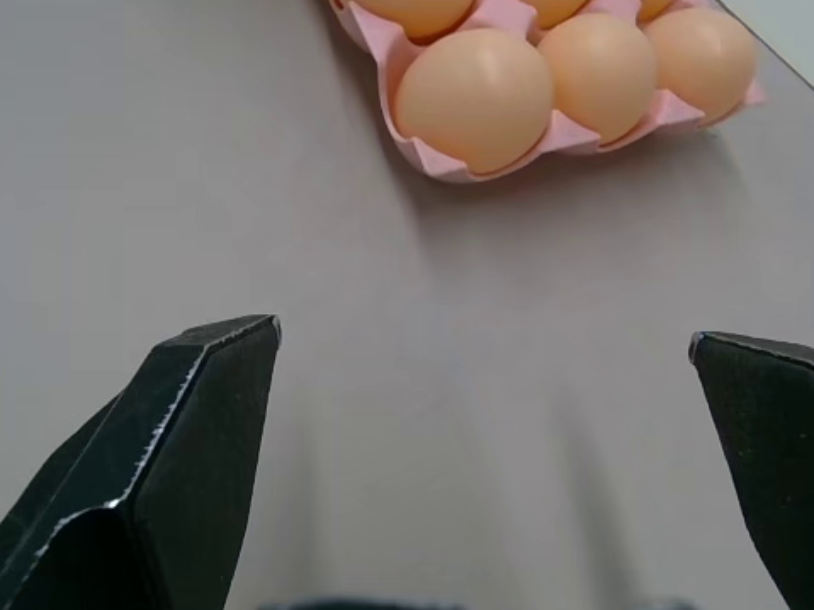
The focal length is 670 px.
The estimated width of the light orange-tan egg at [706, 50] is 4 cm.
As the crow flies, the light orange-tan egg at [706, 50] to the pink moulded egg carton at [672, 109] is 2 cm.
The light orange-tan egg at [706, 50] has a depth from the camera of 21 cm.
